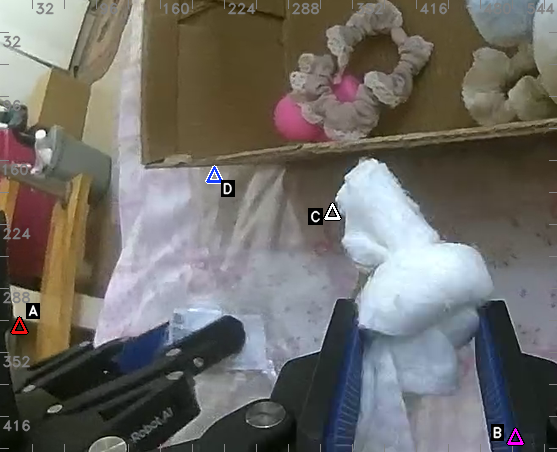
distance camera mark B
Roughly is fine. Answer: approximately 3 inches
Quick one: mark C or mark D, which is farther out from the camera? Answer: mark D
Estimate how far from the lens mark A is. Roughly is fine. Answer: approximately 63 inches
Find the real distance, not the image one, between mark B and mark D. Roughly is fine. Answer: approximately 12 inches
